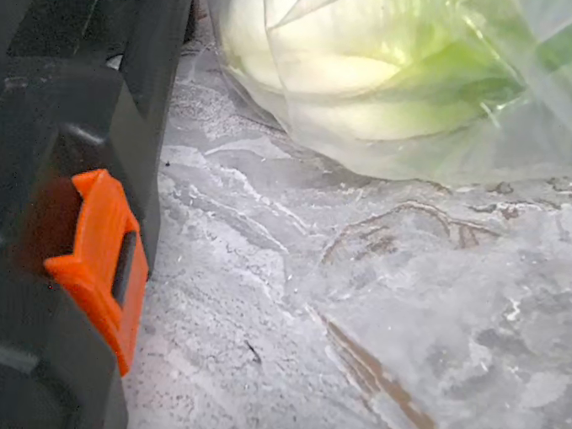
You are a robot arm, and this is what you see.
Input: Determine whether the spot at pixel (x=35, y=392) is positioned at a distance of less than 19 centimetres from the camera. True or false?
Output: True.
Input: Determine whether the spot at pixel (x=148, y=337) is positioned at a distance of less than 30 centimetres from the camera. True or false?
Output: True.
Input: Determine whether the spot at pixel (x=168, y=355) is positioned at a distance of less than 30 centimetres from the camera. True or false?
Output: True.
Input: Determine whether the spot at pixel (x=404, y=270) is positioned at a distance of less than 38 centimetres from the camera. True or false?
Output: True.
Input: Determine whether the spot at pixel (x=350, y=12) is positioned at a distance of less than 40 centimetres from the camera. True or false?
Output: True.
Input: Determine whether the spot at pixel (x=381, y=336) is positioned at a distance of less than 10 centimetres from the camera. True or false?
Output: False.
